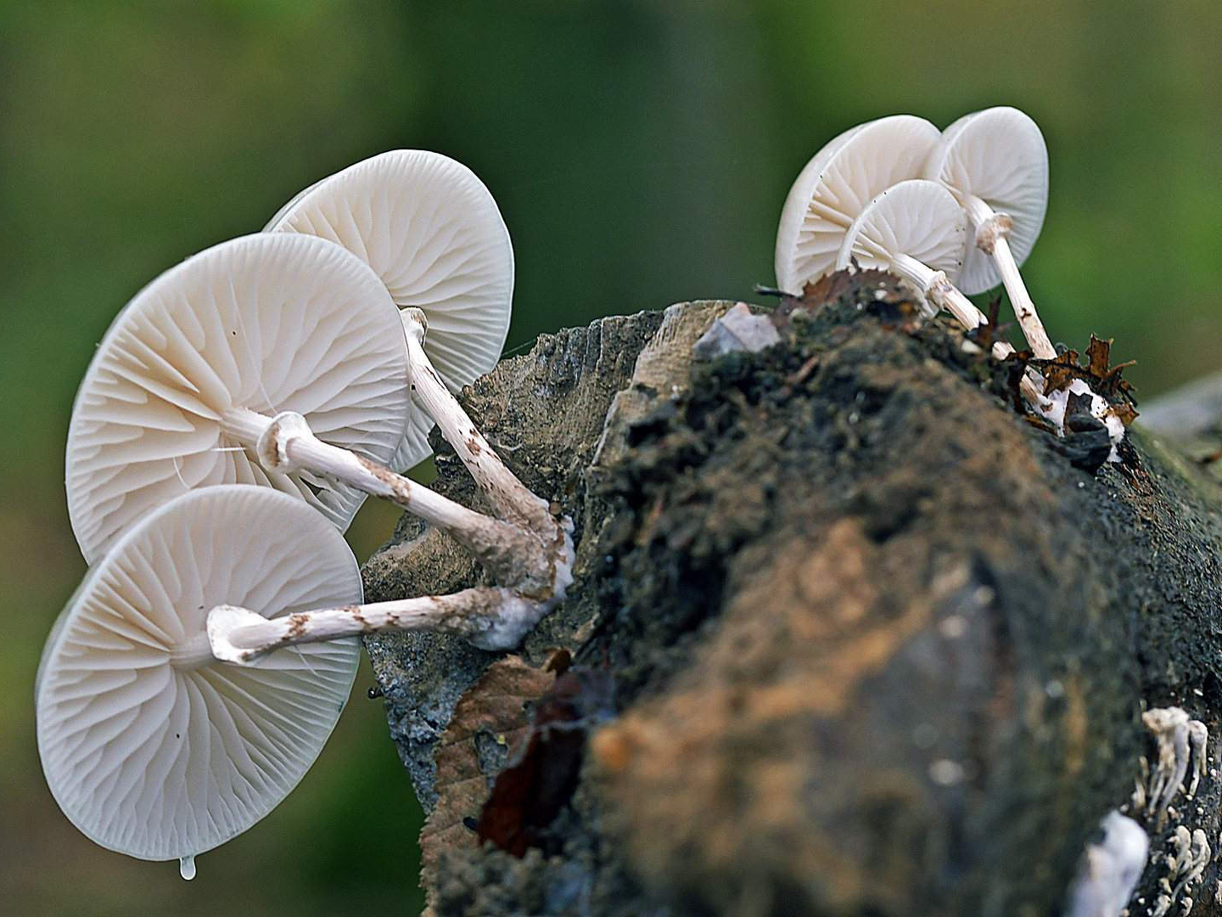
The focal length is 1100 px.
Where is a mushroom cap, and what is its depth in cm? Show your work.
Pixel: (192, 715)
Endpoints: (101, 845), (285, 497)
Apparent size = √((285 - 101)² + (845 - 497)²) = 394 px
Real size ≈ 5.5 cm
Distance from the camera = focal length × real size / apparent size = 1100 × 5.5 / 394 = 15.4 cm
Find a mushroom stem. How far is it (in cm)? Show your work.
Pixel: (375, 618)
Endpoints: (210, 635), (545, 610)
Apparent size = √((545 - 210)² + (635 - 610)²) = 336 px
Real size ≈ 4.5 cm
Distance from the camera = focal length × real size / apparent size = 1100 × 4.5 / 336 = 14.7 cm
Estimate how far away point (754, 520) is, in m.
0.11
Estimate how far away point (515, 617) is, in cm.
15.0
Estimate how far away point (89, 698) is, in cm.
14.6
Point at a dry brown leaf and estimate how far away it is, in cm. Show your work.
Pixel: (462, 753)
Endpoints: (420, 883), (519, 660)
Apparent size = √((519 - 420)² + (883 - 660)²) = 244 px
Real size ≈ 3.2 cm
Distance from the camera = focal length × real size / apparent size = 1100 × 3.2 / 244 = 14.4 cm
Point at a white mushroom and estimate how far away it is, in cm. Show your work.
Pixel: (271, 402)
Endpoints: (101, 347), (568, 539)
Apparent size = √((568 - 101)² + (539 - 347)²) = 505 px
Real size ≈ 7.1 cm
Distance from the camera = focal length × real size / apparent size = 1100 × 7.1 / 505 = 15.5 cm
